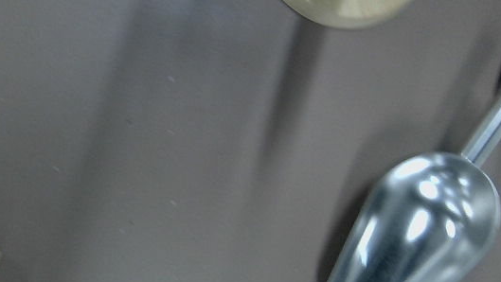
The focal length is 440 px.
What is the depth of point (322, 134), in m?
0.34
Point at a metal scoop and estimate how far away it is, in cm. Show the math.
Position in the image: (426, 223)
Endpoints: (389, 171), (478, 260)
Apparent size = √((478 − 389)² + (260 − 171)²) = 126 px
Real size ≈ 9.7 cm
Depth = focal length × real size ÷ apparent size = 440 × 9.7 ÷ 126 = 33.9 cm
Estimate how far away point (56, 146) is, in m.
0.31
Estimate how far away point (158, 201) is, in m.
0.32
